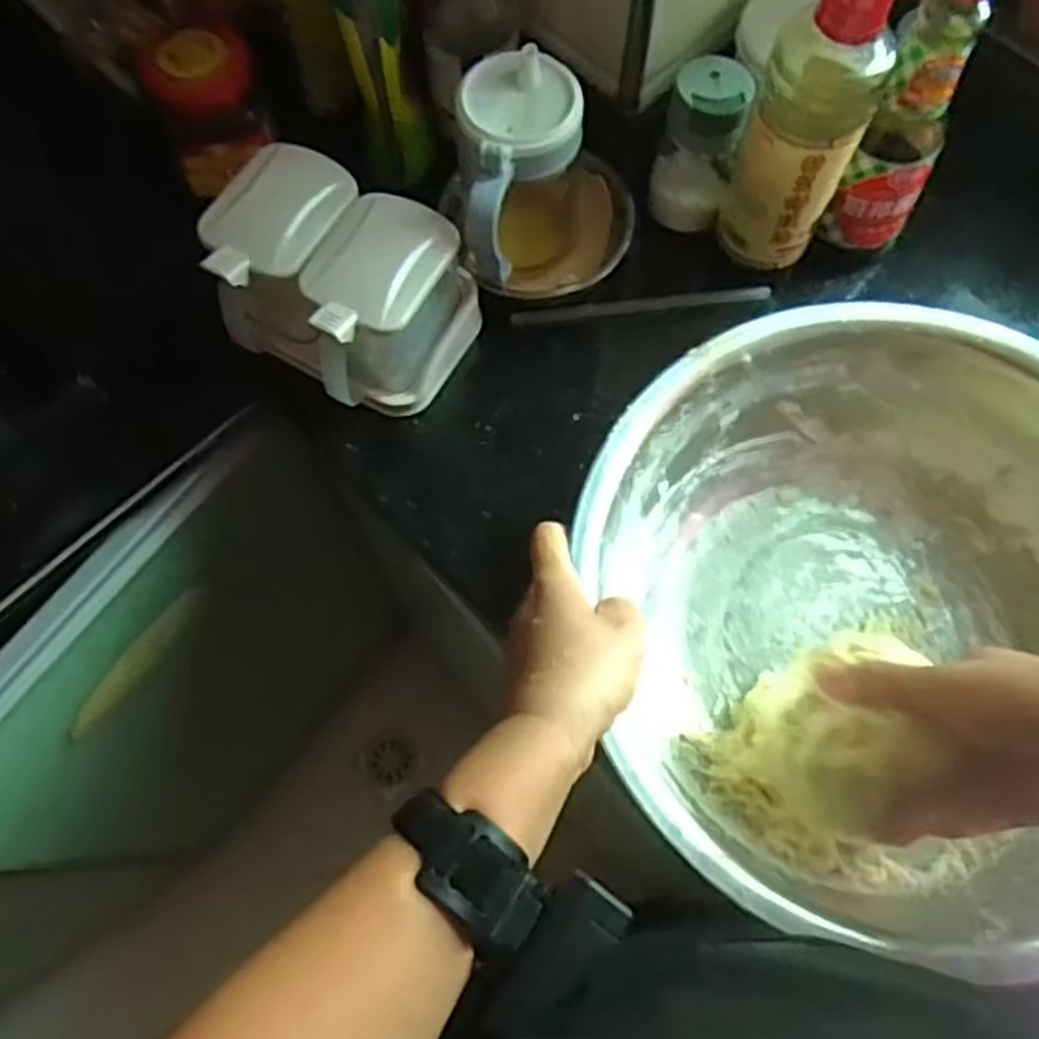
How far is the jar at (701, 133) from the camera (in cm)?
57.5
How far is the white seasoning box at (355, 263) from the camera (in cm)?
54.7
